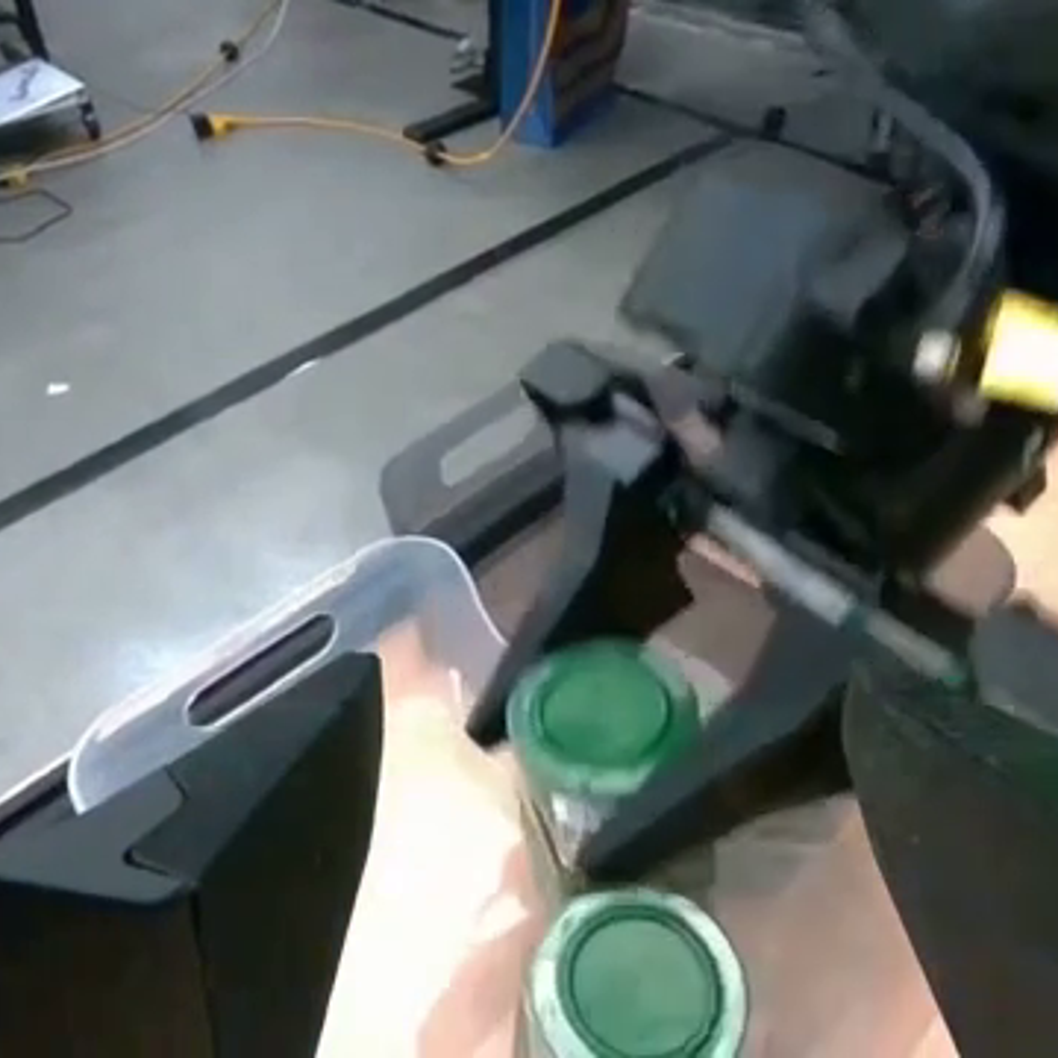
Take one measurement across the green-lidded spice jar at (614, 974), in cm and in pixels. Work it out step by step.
Actual size ~ 4.3 cm
Endpoints: (530, 974), (742, 974)
Apparent size = 742 - 530 = 212 px
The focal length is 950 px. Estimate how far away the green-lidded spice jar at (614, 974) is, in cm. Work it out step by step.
Depth = focal length * actual size / apparent size = 950 * 4.3 / 212 = 19.3 cm
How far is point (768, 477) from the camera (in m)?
0.220
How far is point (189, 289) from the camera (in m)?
2.161
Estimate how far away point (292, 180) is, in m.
2.556
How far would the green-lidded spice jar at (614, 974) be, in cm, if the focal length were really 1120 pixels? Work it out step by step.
Depth = focal length * actual size / apparent size = 1120 * 4.3 / 212 = 22.7 cm
